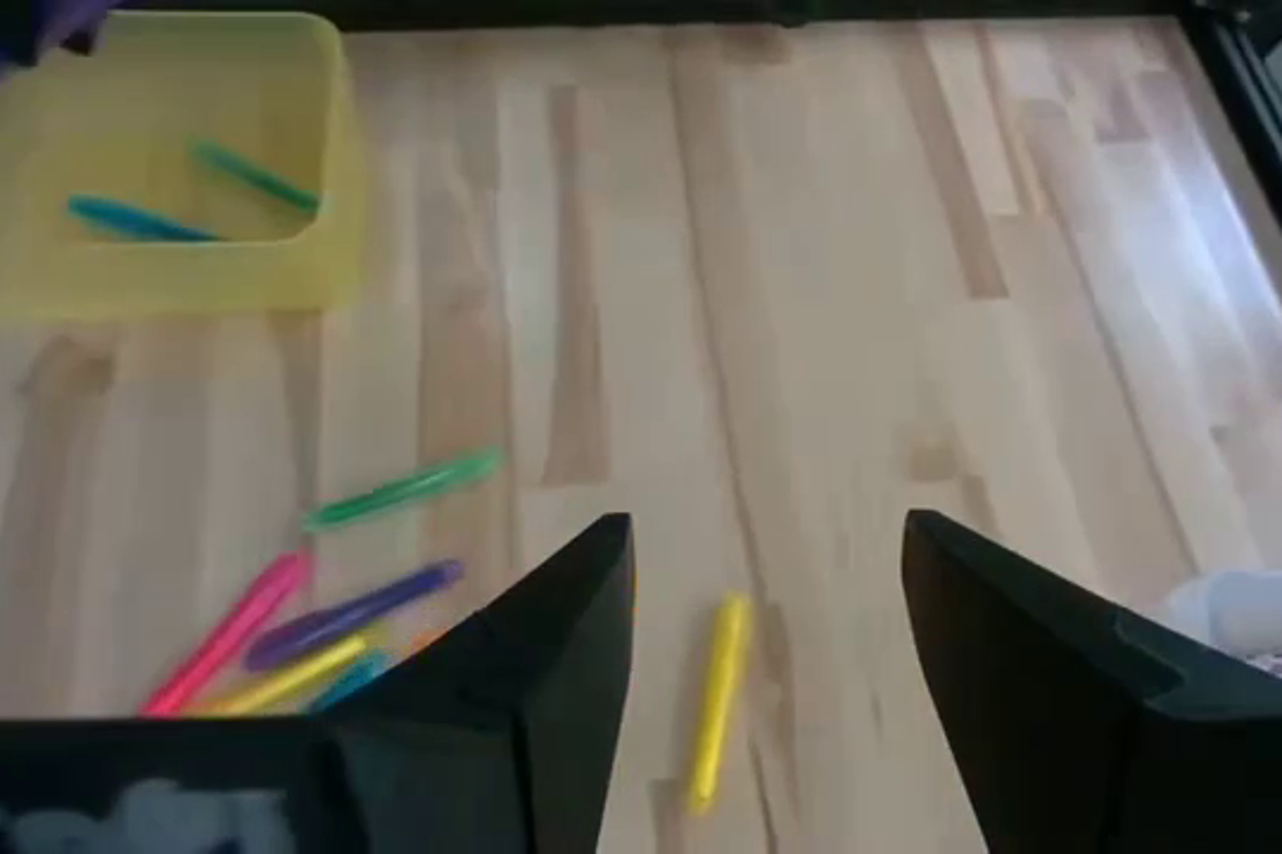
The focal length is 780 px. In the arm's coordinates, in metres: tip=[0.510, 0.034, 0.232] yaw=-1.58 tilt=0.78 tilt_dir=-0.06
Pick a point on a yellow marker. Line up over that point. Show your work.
Yellow marker: at (718, 691)
Where the gripper would land: (705, 694)
Error right in the image: about 0.005 m
Error up in the image: about 0.001 m
Image right, in the arm's axes = (cos(yaw), sin(yaw)) = (cos(-1.58), sin(-1.58)) = (-0.009, -1.000)
Image up, in the arm's axes = (-sin(yaw), cos(yaw)) = (1.000, -0.009)
Move = error right * image right + error up * image up = 0.005 * (-0.009, -1.000) + 0.001 * (1.000, -0.009) = (0.001, -0.005) m
Goal = tip + move = (0.510, 0.034) + (0.001, -0.005) = (0.511, 0.029) m
Length of the move = sqrt(0.001^2 + (-0.005)^2) = 0.005 m
Already lined up (within 0.02 m)? 0.005 < 0.02, so yes
